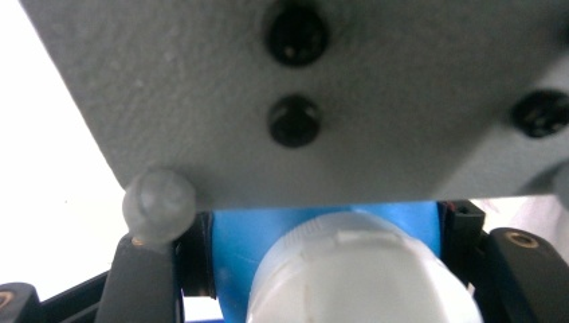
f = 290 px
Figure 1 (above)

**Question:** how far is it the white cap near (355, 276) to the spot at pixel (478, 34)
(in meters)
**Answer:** 0.040 m

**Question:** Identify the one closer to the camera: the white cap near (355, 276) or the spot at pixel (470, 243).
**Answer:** The white cap near (355, 276)

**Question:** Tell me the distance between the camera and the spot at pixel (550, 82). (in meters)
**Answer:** 0.038 m

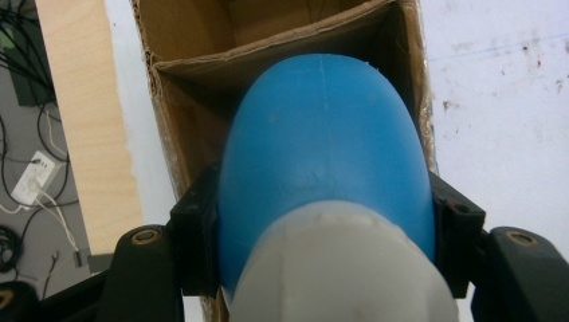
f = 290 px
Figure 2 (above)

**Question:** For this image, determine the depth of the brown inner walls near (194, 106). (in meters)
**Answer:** 0.141 m

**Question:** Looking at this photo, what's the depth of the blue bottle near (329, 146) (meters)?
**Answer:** 0.072 m

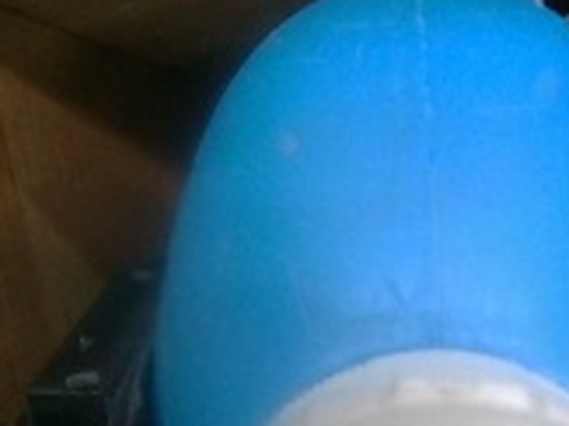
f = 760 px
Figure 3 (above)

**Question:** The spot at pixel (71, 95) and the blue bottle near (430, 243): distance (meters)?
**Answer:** 0.078 m

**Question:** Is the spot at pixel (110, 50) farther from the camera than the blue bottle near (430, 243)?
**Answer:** Yes

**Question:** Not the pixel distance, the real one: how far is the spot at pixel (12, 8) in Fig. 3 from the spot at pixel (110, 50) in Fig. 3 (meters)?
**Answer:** 0.028 m

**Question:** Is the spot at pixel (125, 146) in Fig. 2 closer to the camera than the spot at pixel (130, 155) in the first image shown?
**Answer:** No

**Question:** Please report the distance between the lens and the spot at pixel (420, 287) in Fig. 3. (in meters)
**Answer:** 0.067 m

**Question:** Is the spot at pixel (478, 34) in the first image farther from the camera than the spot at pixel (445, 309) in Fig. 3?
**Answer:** No

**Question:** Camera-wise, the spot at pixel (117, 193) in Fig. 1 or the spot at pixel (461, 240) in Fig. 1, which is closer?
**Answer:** The spot at pixel (461, 240) in Fig. 1

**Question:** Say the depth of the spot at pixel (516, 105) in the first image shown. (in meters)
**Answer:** 0.039 m

